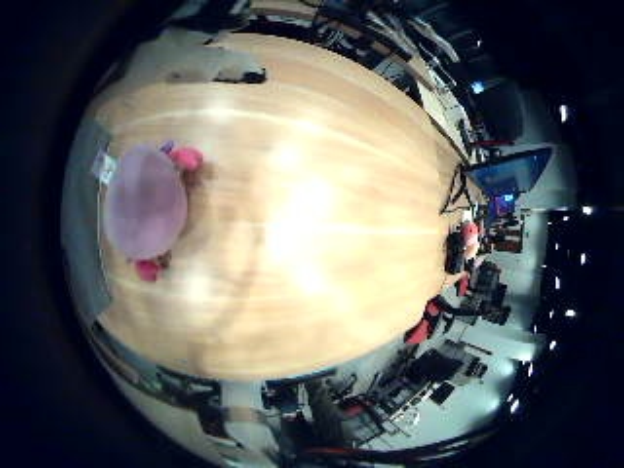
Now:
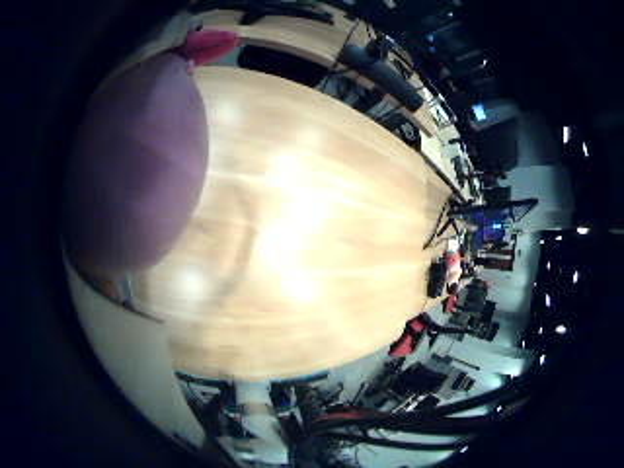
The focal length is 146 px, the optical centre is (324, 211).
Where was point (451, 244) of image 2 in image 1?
[466, 215]
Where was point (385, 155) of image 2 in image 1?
[381, 98]
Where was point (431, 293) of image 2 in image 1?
[450, 268]
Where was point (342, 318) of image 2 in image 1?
[347, 299]
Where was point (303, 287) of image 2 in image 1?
[286, 252]
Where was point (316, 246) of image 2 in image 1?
[302, 193]
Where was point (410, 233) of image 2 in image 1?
[423, 189]
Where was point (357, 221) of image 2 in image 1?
[356, 164]
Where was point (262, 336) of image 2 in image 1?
[237, 324]
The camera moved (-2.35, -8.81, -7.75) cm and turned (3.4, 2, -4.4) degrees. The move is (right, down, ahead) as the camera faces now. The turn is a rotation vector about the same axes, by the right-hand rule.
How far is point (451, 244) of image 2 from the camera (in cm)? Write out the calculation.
In image 1: (466, 215)
Lens distortion: too large to triangulate
Depth by eye ≈ 71.9 cm
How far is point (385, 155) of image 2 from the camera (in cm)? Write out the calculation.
In image 1: (381, 98)
Lens distortion: too large to triangulate
Depth by eye ≈ 39.0 cm
